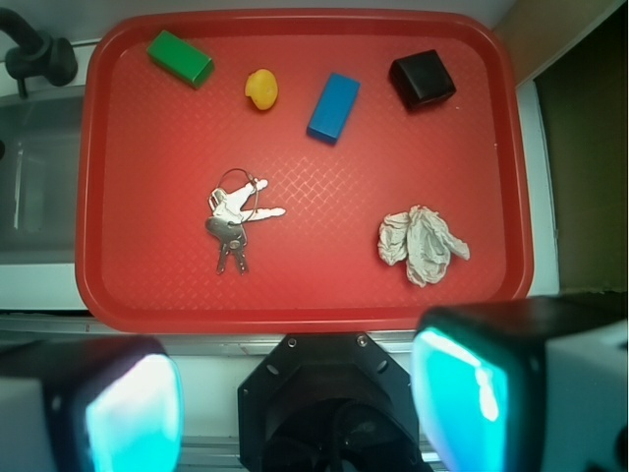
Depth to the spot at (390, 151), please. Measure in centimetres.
Approximately 30.7 cm.
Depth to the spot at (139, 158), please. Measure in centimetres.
Estimated at 30.0 cm.
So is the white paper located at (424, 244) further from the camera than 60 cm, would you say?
no
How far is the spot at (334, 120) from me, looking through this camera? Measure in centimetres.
It's about 29.3 cm away.
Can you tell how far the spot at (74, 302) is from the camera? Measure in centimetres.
29.0 cm or so.
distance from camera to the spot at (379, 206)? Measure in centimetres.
Maybe 30.2 cm.
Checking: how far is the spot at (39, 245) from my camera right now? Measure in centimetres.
I'd say 29.3 cm.
